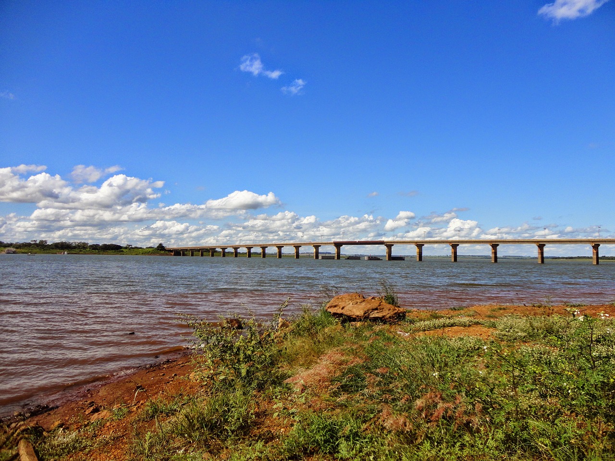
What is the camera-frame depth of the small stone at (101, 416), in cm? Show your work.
Opposite edges: (90, 418), (111, 413)
Real size across the line of sight ≈ 37.0 cm
Apparent size = sqrt((111 - 90)^2 + (418 - 413)^2) = 22 px
Focal length ≈ 340 px
Depth = focal length * real size / apparent size = 340 * 37.0 / 22 = 571.8 cm
